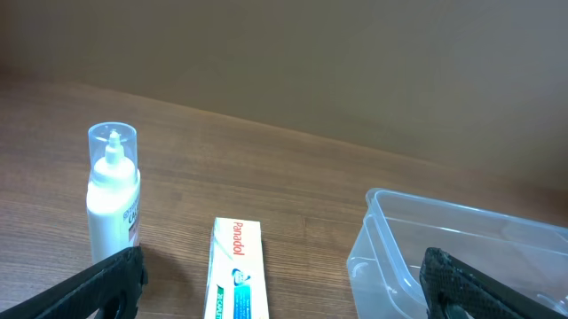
Q: To tow the bottle at column 113, row 190 toward the nearer side edge of the picture, do you pull it right?
A: no
Q: If a pan meant to centre the container at column 513, row 247 went the wrong way, which edge of the view would the container at column 513, row 247 drift toward, left or right?
A: right
